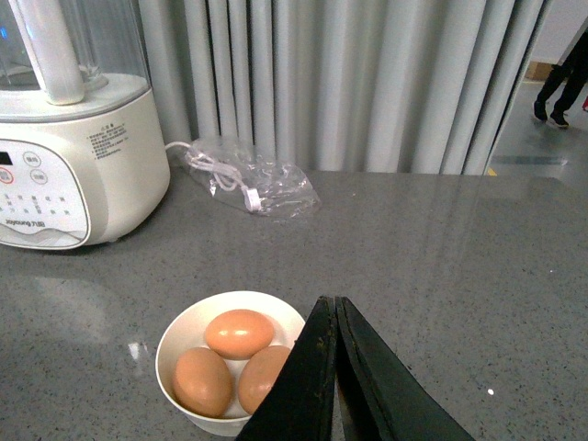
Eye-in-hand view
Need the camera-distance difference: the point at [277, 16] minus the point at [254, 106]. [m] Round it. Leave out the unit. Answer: -0.09
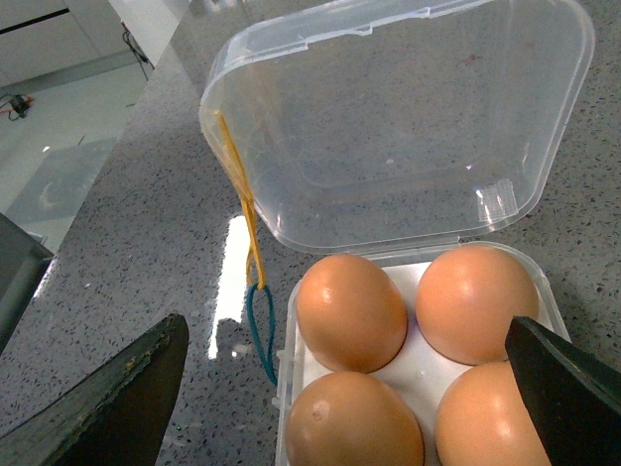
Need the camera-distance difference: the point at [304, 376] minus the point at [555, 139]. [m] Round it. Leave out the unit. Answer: 0.03
